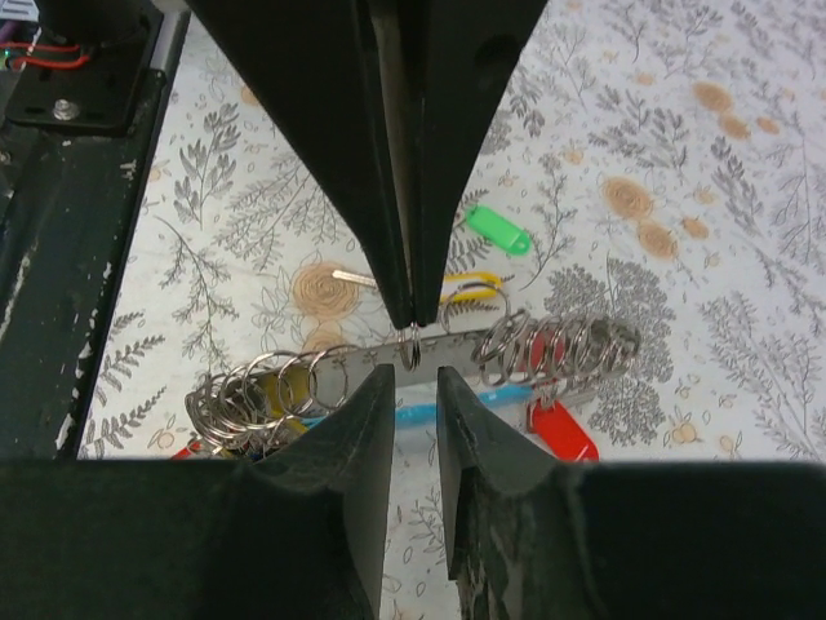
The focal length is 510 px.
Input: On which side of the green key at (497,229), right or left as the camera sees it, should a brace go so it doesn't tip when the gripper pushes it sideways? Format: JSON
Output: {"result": "right"}
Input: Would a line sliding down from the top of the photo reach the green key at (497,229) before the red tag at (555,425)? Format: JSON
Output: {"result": "yes"}
